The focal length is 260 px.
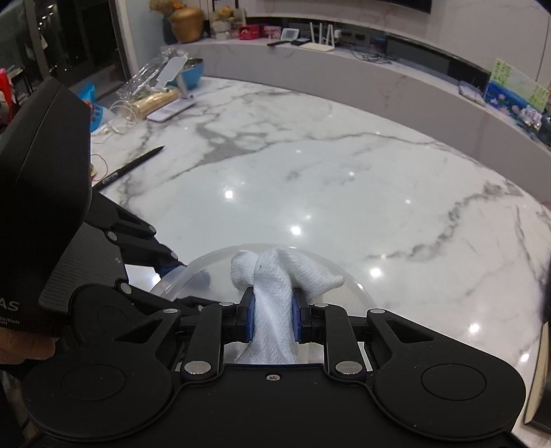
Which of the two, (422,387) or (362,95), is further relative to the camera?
(362,95)

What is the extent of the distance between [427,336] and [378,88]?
143.8cm

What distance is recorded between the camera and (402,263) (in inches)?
9.88

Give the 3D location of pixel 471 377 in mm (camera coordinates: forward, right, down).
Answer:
(42, 49, 36)

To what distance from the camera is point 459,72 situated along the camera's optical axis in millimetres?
979

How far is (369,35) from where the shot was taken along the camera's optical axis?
3.696 ft

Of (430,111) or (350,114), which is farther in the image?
(430,111)

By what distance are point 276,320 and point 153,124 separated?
1.645 ft

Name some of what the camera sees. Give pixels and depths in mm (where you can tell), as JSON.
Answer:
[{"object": "phone stand", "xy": [172, 71], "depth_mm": 431}, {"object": "cloth", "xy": [272, 276], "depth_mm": 130}, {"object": "bowl", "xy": [193, 269]}]

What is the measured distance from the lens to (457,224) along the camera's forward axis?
0.28 meters

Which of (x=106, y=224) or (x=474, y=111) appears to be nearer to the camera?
(x=106, y=224)

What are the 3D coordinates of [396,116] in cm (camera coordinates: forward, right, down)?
(119.5, 66.7, -63.0)

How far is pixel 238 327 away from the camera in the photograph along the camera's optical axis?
9.4 centimetres

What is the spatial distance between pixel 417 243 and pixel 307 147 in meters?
0.22

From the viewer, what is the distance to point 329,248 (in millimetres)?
266

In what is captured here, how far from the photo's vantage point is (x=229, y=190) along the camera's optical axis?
0.32 metres

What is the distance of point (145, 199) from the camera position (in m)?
0.32

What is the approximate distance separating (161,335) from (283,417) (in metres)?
0.05
